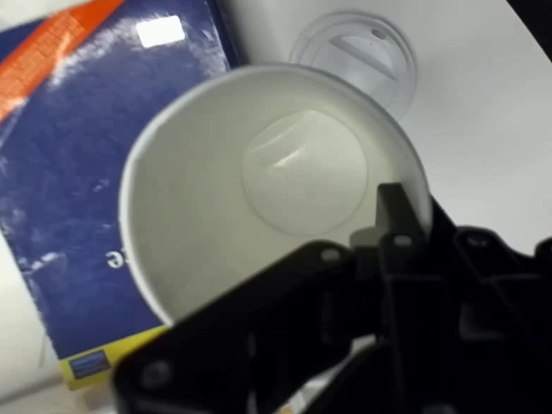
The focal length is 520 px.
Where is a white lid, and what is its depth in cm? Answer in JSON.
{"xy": [350, 44], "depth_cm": 35.5}
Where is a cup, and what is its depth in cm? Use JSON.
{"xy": [262, 160], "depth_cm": 21.9}
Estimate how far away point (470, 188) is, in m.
0.385
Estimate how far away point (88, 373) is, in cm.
34.9
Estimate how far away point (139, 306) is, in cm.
34.2
